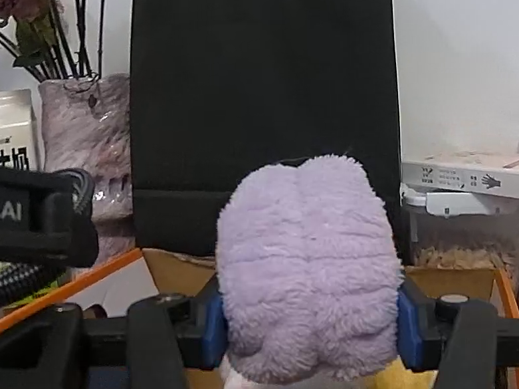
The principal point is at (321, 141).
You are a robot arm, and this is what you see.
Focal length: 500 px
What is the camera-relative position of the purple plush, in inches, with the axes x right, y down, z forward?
0.0, 1.0, 4.6

